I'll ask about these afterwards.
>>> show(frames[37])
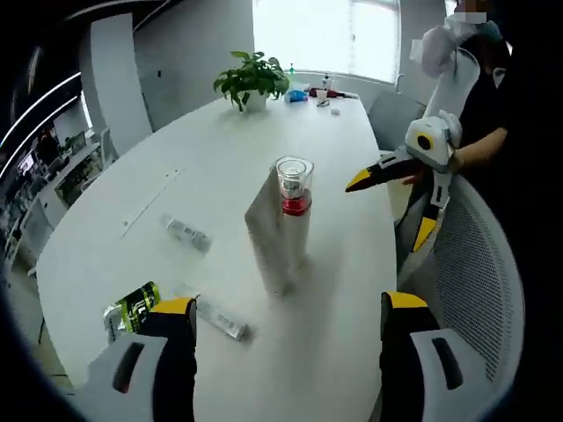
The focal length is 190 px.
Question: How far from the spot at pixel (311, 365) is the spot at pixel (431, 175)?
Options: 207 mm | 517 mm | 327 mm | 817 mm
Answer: 327 mm

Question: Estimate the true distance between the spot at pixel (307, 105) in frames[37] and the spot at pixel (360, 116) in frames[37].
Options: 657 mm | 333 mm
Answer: 333 mm

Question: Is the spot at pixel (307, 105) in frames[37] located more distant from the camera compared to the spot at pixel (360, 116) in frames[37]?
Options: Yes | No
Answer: Yes

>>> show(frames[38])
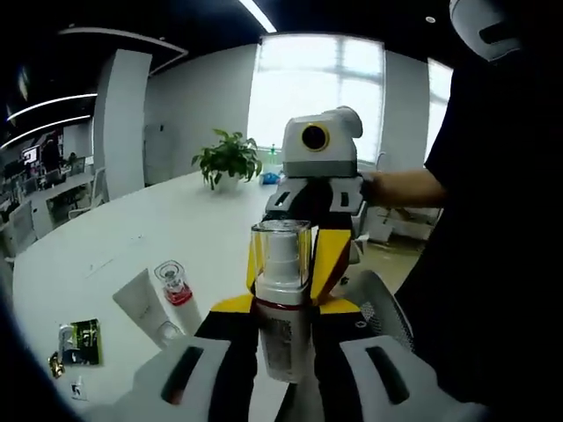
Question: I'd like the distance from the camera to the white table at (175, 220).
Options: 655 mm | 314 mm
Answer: 655 mm

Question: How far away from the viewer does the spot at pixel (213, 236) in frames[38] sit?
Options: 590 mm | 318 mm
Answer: 590 mm

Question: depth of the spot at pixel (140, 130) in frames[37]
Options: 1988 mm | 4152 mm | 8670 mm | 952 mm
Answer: 1988 mm

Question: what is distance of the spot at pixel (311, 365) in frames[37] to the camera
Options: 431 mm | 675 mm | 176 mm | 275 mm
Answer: 176 mm

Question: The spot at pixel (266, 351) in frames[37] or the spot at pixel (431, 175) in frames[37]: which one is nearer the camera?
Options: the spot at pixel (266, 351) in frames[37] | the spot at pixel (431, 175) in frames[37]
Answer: the spot at pixel (266, 351) in frames[37]

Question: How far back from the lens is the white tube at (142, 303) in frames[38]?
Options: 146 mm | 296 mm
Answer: 146 mm

